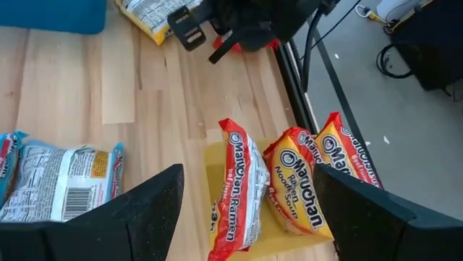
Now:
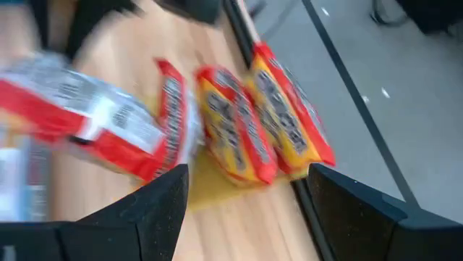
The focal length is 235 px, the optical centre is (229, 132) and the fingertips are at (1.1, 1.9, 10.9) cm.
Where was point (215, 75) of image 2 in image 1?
[299, 136]
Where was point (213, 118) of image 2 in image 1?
[283, 171]
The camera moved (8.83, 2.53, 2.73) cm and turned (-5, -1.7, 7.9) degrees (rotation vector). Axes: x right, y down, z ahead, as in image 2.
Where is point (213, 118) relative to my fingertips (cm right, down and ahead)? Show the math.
In image 1: (283, 171)
Lens distortion: small
Without the rotation = (283, 171) rotated by (5, 1.7, -7.9) degrees = (293, 142)
Disparity in x = 293 - 213 = 80 px
Pixels from centre = 293 - 229 = 64 px
Depth = (focal length * move right - pixels from centre * move ahead) / disparity = (235 * 8.83 - 64 * 2.73) / 80 = (2075.05 - 174.72) / 80 = 1900.33 / 80 = 23.8 cm
Right of the camera = (x - centre x) * depth / focal length = (213 - 229) * 23.8 / 235 = -1.6 cm
Down from the camera = (y - centre y) * depth / focal length = (118 - 132) * 23.8 / 235 = -1.4 cm
From the fingertips = (right, down, depth) - fingertips = (-1.6, -1.4, 23.8) - (1.1, 1.9, 10.9) = (-2.7, -3.3, 12.9) cm
Between the fingers? no
